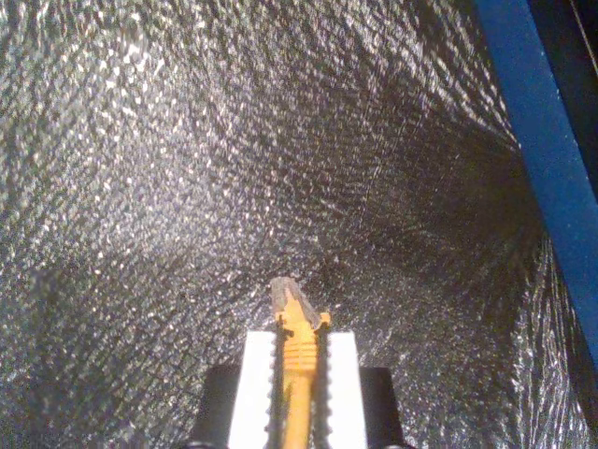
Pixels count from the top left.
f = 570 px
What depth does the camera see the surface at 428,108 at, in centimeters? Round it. Around 38 cm.
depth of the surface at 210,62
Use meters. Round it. About 0.35 m from the camera.
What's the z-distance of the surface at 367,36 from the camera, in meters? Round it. Somewhere near 0.38 m.
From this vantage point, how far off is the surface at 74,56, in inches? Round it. About 13 in from the camera.
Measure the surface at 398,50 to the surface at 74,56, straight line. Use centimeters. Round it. It's about 20 cm.
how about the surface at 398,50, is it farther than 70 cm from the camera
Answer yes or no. No.
